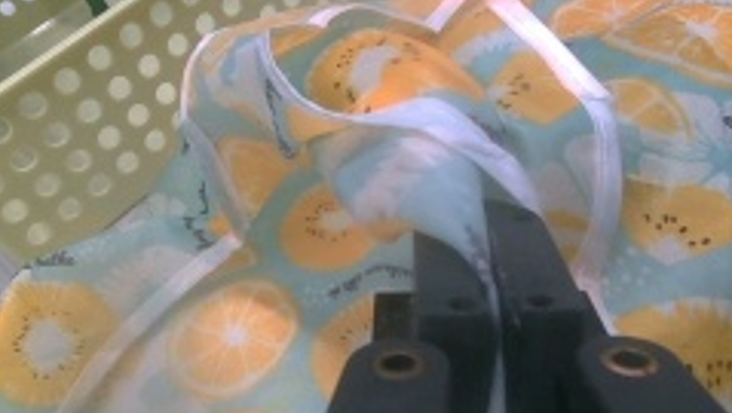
The distance from the camera to the spot at (59,133) comes out to 261 millimetres.
The distance from the camera to the spot at (84,65) comes out to 256 millimetres.
The distance from the camera to the spot at (142,53) comes out to 271 millimetres.
The distance from the camera to the spot at (485,178) comes out to 121 millimetres.
The distance from the camera to the spot at (488,286) comes out to 89 millimetres.
The distance from the camera to the spot at (595,408) comes out to 64 millimetres.
In this image, the depth of the spot at (470,359) is roughly 80 millimetres.
